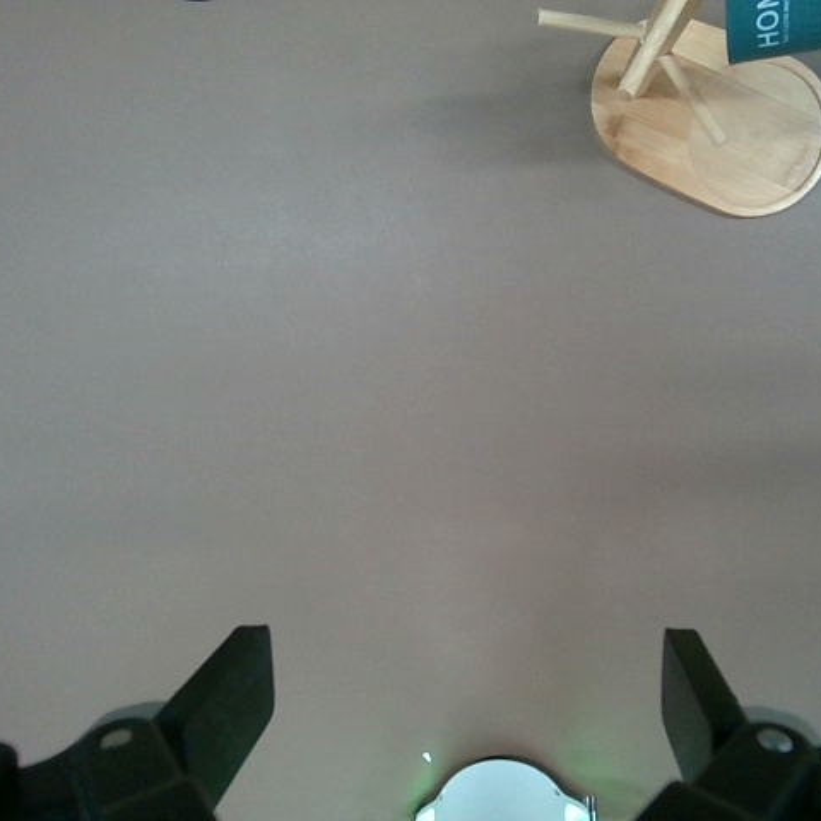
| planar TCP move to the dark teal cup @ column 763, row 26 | right 149 millimeters, then up 258 millimeters |
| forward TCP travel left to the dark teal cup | 219 millimeters |
